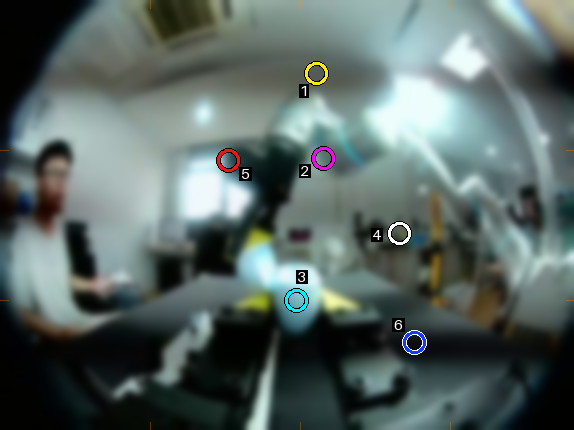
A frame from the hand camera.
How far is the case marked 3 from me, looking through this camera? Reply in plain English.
Depth: 3.9 inches.

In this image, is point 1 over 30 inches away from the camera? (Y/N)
Y.

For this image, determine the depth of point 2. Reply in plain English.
Approximately 14.6 inches.

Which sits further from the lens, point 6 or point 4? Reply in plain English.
Point 4 is the more distant one.

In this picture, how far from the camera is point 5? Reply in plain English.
About 10.1 inches from the camera.

